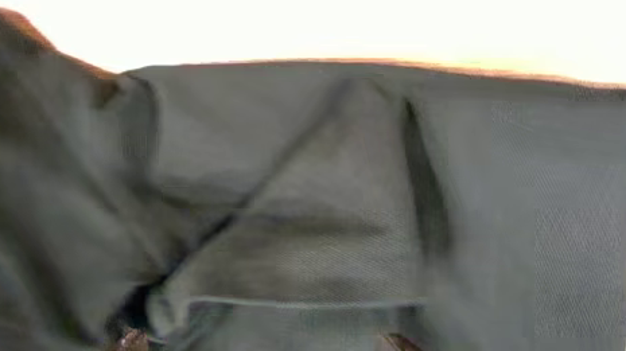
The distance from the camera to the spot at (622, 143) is 169 millimetres.
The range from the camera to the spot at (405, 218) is 164 millimetres.
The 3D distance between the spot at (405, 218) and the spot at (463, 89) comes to 54 millimetres.
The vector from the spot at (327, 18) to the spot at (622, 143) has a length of 120 millimetres.
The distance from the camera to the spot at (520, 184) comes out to 172 millimetres.
